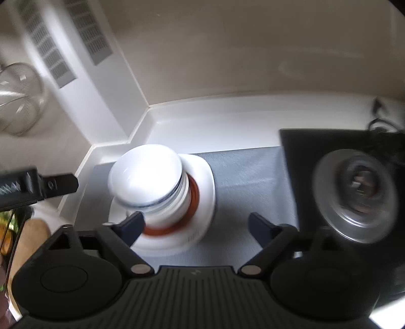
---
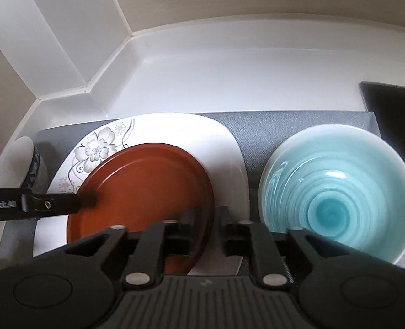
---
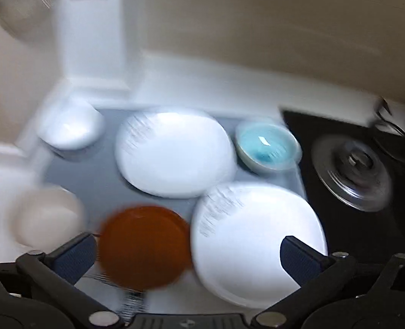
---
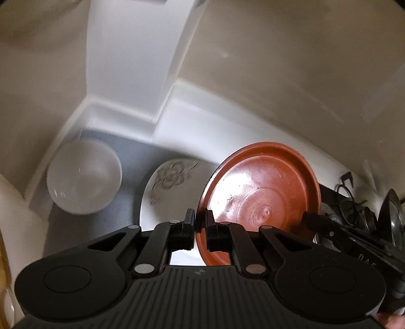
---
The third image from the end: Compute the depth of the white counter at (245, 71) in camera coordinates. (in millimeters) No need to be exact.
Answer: 305mm
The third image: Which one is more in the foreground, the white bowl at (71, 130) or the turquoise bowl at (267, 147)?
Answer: the white bowl
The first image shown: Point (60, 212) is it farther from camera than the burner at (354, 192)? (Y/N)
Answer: Y
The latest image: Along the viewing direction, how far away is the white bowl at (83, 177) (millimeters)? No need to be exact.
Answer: 246mm
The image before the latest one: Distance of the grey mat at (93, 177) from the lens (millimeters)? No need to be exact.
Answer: 484mm
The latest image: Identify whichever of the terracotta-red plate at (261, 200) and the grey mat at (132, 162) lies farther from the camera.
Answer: the grey mat
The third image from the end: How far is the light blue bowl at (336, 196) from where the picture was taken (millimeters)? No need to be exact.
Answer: 176mm
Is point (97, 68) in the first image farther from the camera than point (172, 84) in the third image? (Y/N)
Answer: N
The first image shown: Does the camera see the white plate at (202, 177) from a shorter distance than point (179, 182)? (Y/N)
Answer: N
